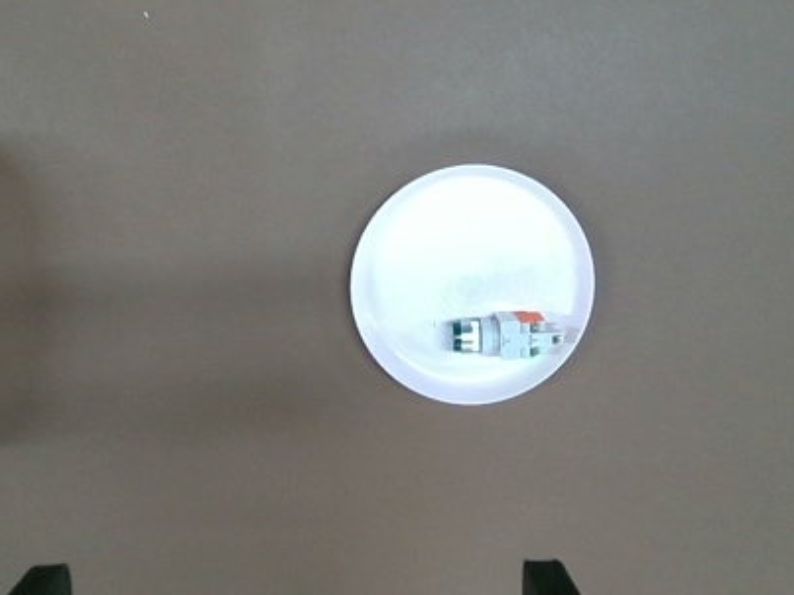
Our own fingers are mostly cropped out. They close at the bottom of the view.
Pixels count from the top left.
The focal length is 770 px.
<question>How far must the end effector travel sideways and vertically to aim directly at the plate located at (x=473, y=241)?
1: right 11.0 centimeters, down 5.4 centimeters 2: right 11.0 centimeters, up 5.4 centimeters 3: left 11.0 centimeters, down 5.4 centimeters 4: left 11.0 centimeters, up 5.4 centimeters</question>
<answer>2: right 11.0 centimeters, up 5.4 centimeters</answer>
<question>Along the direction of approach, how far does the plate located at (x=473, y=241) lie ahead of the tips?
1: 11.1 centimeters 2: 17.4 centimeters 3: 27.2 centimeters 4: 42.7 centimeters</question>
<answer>4: 42.7 centimeters</answer>
